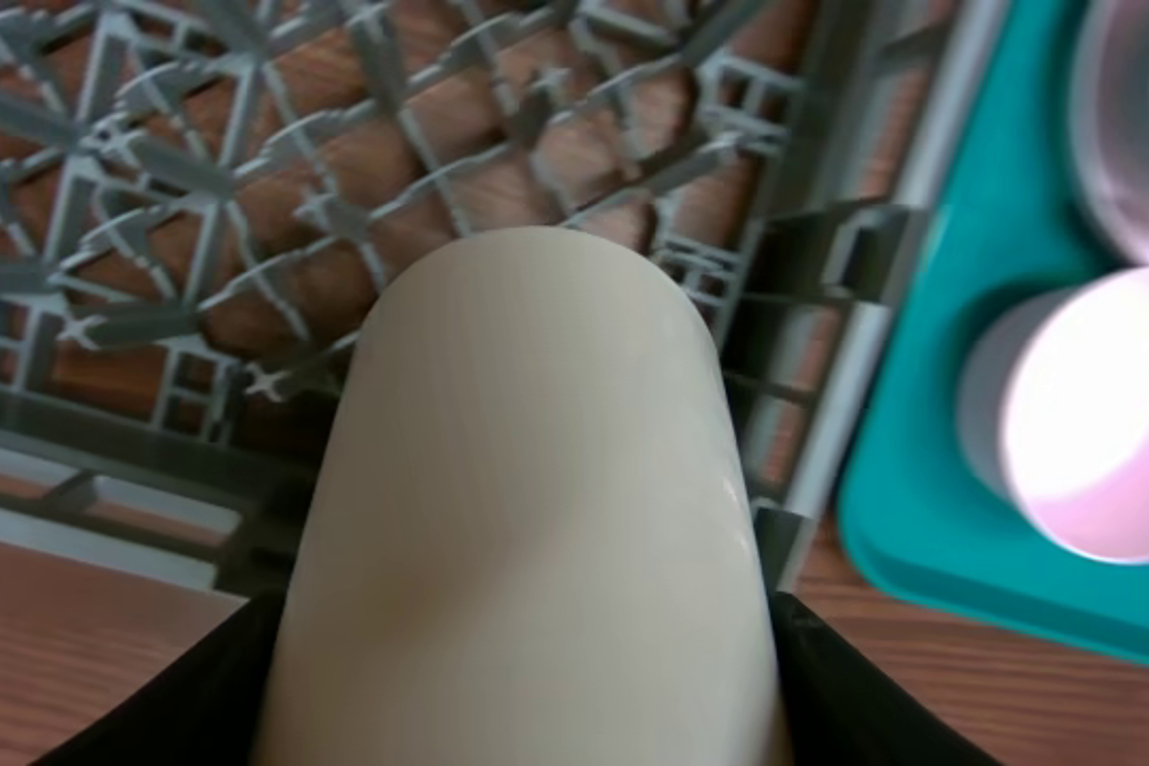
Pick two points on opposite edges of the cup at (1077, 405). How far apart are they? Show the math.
True size ≈ 10.6 cm
Endpoints: (1077, 290), (1077, 552)
Apparent size = 552 - 290 = 262 px
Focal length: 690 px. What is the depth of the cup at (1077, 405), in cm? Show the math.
Distance = focal length · true size / apparent size = 690 · 10.6 / 262 = 27.9 cm
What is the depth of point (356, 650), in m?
0.066
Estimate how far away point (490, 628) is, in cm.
6.3
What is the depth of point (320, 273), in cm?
27.5
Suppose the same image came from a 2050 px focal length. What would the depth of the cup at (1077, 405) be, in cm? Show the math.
Distance = focal length · true size / apparent size = 2050 · 10.6 / 262 = 82.9 cm
